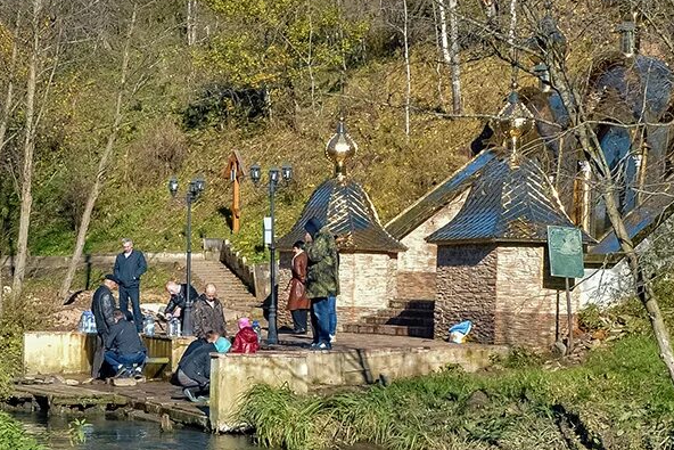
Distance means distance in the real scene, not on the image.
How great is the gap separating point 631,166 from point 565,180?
153 inches

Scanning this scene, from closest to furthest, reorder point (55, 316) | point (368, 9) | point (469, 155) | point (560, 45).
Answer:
point (560, 45) → point (55, 316) → point (469, 155) → point (368, 9)

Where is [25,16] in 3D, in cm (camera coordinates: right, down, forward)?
(-742, -499, 3579)

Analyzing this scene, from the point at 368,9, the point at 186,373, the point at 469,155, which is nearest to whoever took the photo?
the point at 186,373

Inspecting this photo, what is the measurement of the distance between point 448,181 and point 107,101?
1822cm

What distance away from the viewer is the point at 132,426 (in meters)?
20.6

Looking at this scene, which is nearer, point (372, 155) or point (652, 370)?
point (652, 370)

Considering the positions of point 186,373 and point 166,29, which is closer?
point 186,373

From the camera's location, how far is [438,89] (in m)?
42.0

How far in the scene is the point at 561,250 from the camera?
63.9ft

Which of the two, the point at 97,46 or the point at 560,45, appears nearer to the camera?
the point at 560,45

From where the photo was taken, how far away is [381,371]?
20.6 m

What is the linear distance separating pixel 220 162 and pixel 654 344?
2530 cm

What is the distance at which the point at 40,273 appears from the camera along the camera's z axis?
128 ft

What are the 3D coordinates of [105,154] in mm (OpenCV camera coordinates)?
(-5851, -1800, 37955)

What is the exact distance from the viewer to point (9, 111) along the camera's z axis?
33.9m

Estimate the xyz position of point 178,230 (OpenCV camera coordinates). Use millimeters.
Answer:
(-4375, 147, 41367)

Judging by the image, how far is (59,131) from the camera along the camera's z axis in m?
42.7

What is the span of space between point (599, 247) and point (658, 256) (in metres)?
2.43

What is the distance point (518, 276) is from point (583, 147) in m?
9.18

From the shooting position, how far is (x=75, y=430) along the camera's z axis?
11.3 meters

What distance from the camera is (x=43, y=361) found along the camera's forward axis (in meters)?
25.8

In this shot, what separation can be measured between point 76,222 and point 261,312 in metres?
13.0
